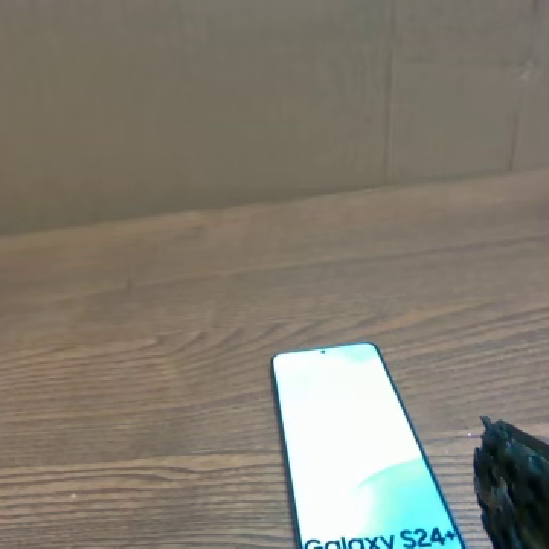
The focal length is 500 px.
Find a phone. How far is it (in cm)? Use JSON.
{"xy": [368, 500], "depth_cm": 24.9}
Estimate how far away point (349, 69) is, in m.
0.539
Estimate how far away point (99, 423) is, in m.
0.335
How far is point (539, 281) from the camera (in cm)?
39.4
